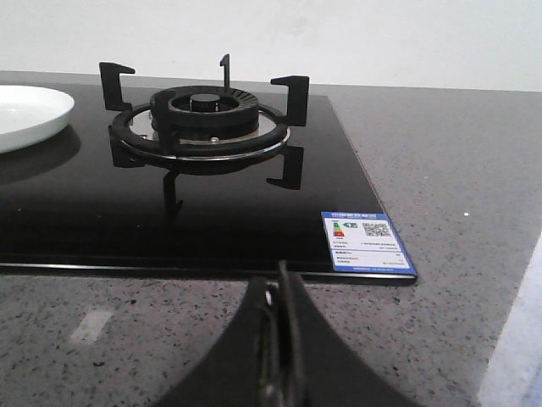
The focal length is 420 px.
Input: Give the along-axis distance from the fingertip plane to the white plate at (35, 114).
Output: 34 cm or so.
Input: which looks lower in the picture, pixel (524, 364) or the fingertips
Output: In the picture, pixel (524, 364) appears lower than the fingertips.
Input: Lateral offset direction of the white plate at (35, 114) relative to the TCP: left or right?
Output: Left.
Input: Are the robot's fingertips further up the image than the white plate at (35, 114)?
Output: No.
